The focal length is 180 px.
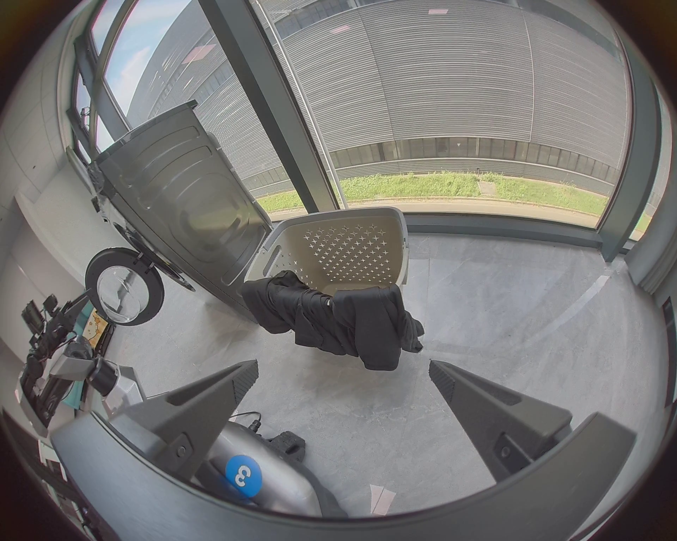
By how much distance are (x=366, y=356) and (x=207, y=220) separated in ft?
2.12

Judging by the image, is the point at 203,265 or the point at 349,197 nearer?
the point at 203,265

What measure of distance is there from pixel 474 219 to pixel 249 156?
1163mm

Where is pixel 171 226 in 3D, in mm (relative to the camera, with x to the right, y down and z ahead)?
(-499, -131, 421)

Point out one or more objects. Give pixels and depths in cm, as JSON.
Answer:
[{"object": "clothes", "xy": [339, 317], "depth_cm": 35.6}]

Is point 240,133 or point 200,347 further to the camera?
point 200,347

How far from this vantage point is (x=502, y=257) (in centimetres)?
60.3

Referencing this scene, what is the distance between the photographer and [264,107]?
1.544 ft

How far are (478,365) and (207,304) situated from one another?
55.44 inches

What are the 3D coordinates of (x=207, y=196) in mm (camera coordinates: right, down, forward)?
(-447, -253, 518)

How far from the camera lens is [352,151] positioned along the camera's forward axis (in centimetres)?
69.4

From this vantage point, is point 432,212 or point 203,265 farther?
point 432,212

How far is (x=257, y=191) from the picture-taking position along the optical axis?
1.03 m

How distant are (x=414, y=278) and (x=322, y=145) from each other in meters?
0.67

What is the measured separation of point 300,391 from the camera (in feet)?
1.84

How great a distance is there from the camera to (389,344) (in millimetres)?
357

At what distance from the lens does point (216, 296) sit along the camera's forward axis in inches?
22.94

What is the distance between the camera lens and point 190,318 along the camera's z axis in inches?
39.42
